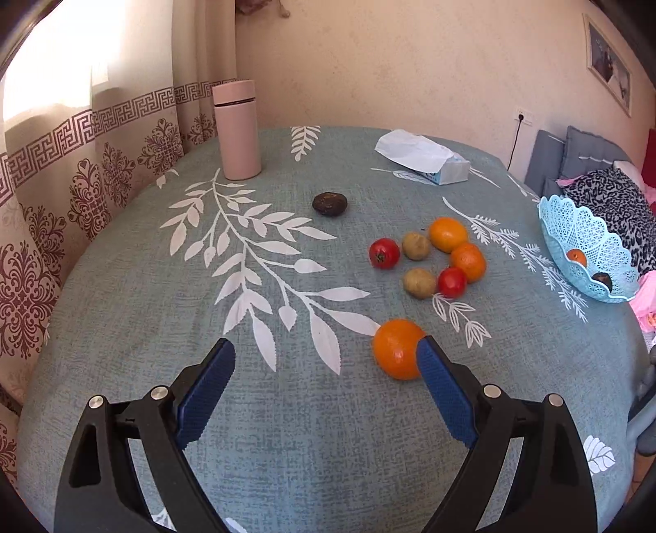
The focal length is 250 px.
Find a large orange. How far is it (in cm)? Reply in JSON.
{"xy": [396, 349], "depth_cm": 14.4}
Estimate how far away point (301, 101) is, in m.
0.996
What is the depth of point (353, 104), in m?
1.014
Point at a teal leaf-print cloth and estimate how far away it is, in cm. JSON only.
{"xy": [205, 287], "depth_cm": 20.9}
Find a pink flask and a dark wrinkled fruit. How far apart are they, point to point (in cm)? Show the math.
Pink flask: at (237, 129), depth: about 31.8 cm
Dark wrinkled fruit: at (329, 203), depth: about 27.9 cm
Difference in the image plane: about 19.1 cm
Depth difference = 31.8 - 27.9 = 3.9 cm
Straight-line distance = sqrt(difference in the image plane^2 + depth difference^2) = sqrt(19.1^2 + 3.9^2) = 19.5 cm
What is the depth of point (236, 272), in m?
0.222
